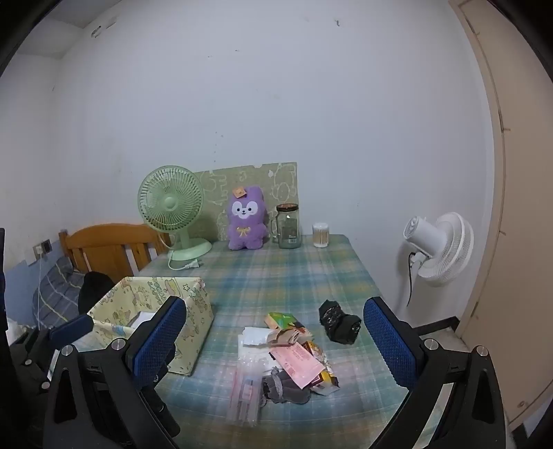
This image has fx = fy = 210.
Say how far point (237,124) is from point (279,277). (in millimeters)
approximately 560 millimeters
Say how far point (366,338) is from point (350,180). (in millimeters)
approximately 594 millimeters
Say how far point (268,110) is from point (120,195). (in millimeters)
approximately 762 millimeters
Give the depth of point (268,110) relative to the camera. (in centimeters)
approximately 67.3 centimeters
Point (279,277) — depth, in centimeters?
approximately 54.5 centimeters
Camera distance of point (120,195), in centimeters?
approximately 80.0 centimeters
